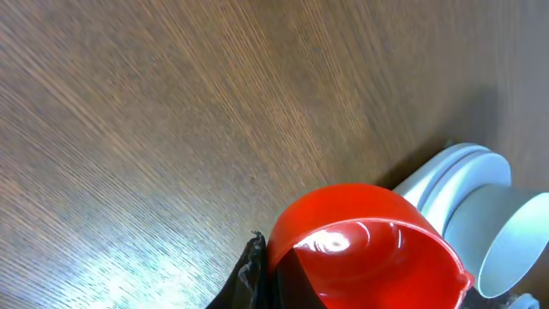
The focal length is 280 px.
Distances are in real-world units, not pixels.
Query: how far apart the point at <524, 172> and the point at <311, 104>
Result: Best guess: 0.404 metres.
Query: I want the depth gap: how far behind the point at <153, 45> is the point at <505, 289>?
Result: The gap is 0.133 metres.
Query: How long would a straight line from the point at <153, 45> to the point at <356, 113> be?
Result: 0.164 metres or so.
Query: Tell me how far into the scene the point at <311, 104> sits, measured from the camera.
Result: The point at <311, 104> sits about 0.218 metres away.
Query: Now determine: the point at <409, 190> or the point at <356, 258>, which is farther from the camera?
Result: The point at <409, 190> is more distant.
